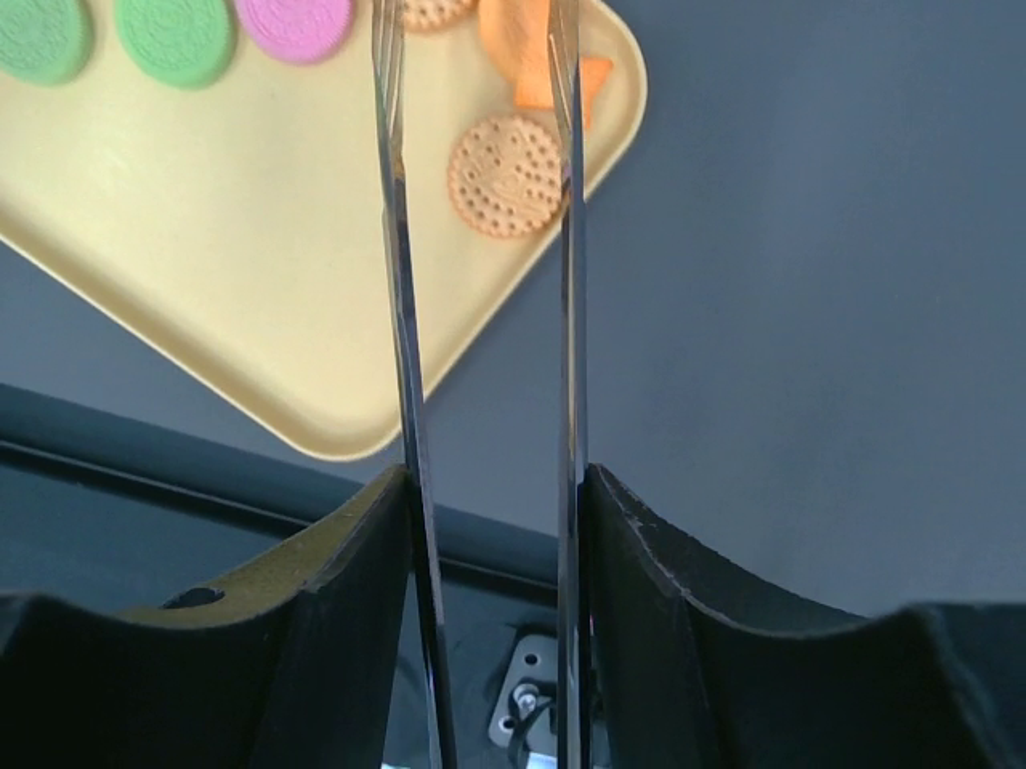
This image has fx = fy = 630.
For horizontal centring in the image, the pink cookie at pixel x=294, y=31 has to move to the right.
Toward the pink cookie at pixel x=294, y=31, the round orange cookie at pixel x=504, y=167 needs a camera-frame move of 8.1 centimetres to the left, 5.0 centimetres up and 0.9 centimetres back.
